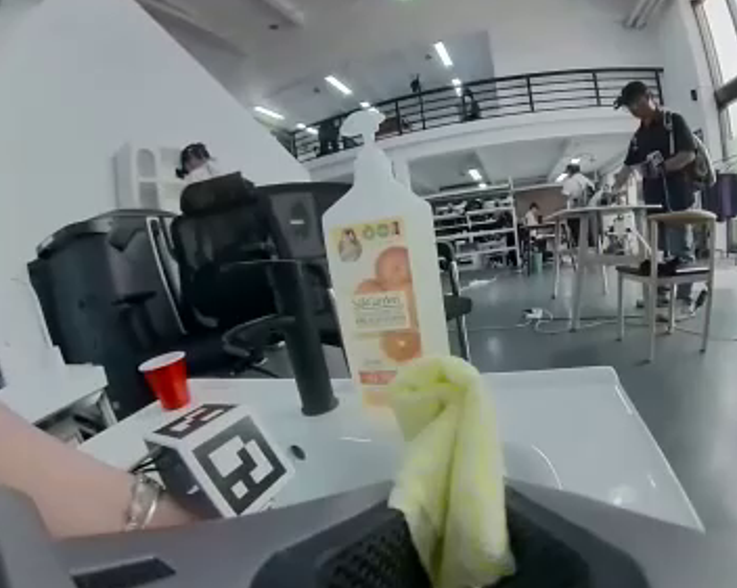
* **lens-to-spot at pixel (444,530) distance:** 0.07 m
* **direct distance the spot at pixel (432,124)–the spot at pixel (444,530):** 6.61 m
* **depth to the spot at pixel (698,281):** 0.93 m
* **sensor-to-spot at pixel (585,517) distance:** 0.05 m
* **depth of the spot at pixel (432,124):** 5.67 m
